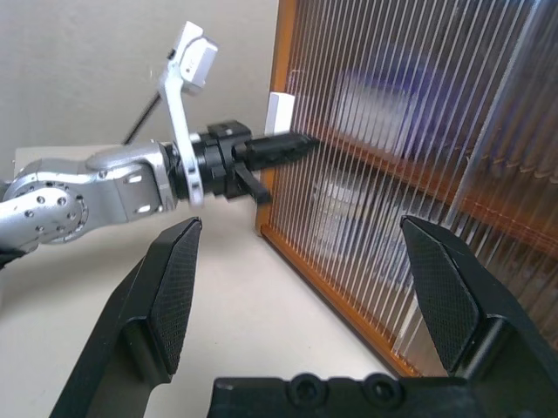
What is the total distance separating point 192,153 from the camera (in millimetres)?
246

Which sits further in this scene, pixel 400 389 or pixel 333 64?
pixel 333 64

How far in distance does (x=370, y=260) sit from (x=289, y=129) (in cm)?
15.0

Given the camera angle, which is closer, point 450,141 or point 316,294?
point 450,141

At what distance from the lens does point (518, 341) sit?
0.208 ft

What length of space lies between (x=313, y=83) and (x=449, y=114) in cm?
13.6

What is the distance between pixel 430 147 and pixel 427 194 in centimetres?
3.2

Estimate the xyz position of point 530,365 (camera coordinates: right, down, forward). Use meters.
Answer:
(0.046, 0.028, 0.061)

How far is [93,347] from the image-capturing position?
0.205 ft

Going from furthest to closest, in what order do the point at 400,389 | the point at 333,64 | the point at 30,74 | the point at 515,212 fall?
the point at 30,74 > the point at 333,64 > the point at 515,212 > the point at 400,389

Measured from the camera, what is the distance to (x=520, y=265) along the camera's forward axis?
194 millimetres

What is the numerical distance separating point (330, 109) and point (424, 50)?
0.316 ft

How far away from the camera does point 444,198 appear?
0.730ft

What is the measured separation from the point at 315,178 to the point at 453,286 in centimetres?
26.4

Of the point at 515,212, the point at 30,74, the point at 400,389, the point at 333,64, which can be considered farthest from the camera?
the point at 30,74

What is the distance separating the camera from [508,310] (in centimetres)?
6.6

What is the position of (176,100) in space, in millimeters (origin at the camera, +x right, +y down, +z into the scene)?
(-67, -74, 234)

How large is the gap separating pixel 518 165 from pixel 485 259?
60 mm

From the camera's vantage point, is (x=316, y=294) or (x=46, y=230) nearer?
(x=46, y=230)

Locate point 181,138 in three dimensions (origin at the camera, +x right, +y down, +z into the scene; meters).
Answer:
(-0.064, -0.049, 0.240)

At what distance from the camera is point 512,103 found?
18.2 centimetres

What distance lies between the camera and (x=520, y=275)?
194 millimetres

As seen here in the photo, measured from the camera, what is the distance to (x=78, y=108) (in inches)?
30.81
